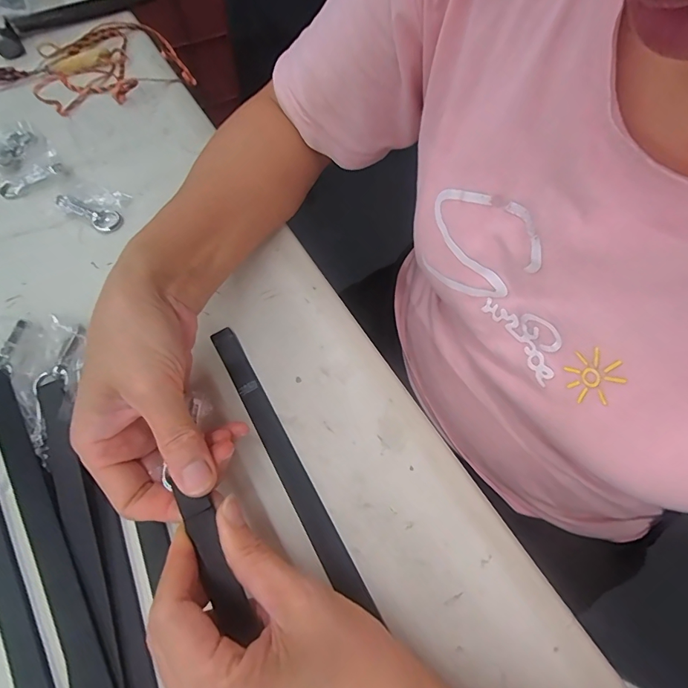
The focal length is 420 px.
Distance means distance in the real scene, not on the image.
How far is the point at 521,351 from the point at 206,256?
21.0 centimetres

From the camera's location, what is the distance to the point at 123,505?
0.218 m

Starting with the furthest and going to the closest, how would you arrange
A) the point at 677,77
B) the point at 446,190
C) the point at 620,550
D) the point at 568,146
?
the point at 620,550 → the point at 446,190 → the point at 568,146 → the point at 677,77

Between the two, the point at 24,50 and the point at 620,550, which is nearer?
the point at 620,550

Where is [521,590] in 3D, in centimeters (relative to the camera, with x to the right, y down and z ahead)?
(9.6, 13.3, 23.7)

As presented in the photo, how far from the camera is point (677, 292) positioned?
6.72 inches

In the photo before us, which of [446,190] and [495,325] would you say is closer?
[446,190]

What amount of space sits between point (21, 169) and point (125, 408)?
302 millimetres

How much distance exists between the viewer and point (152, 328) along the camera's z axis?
0.713ft

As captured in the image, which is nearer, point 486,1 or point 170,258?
point 486,1

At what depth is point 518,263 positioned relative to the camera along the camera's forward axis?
0.222 meters

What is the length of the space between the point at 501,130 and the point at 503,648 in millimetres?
266

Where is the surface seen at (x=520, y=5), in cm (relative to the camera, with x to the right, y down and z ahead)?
(8.0, -15.3, 18.1)

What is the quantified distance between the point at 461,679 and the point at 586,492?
19.1 centimetres

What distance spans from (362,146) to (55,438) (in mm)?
286

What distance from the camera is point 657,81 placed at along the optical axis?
0.150 meters

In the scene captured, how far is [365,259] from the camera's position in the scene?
520 mm

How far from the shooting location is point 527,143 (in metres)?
0.200

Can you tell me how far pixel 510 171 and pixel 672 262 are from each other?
8.4cm

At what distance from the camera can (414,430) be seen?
27.3 cm

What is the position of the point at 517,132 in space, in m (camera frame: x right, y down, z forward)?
(0.085, -0.104, 0.201)

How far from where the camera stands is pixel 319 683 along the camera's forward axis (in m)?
0.166

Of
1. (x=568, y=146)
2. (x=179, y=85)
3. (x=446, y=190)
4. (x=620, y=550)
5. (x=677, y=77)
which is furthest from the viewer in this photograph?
(x=179, y=85)
